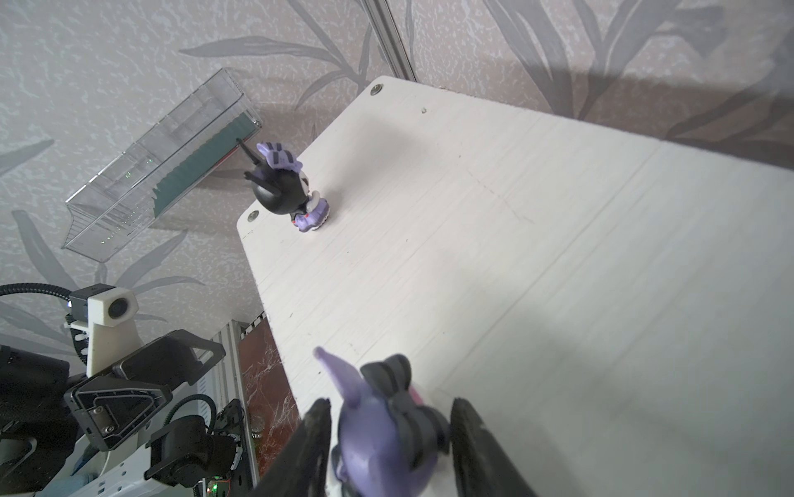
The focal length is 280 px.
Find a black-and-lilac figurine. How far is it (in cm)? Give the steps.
Location: (279, 180)
Edges: (256, 197), (302, 167)
Apparent size = √((302 − 256)² + (197 − 167)²) = 55 px
Actual size ≈ 3.3 cm
Depth = focal length × actual size ÷ apparent size = 280 × 3.3 ÷ 55 = 16.8 cm
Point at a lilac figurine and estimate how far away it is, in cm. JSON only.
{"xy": [393, 433], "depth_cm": 8.0}
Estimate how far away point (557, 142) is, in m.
0.144
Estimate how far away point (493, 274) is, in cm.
12.6
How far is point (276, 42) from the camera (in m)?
0.521
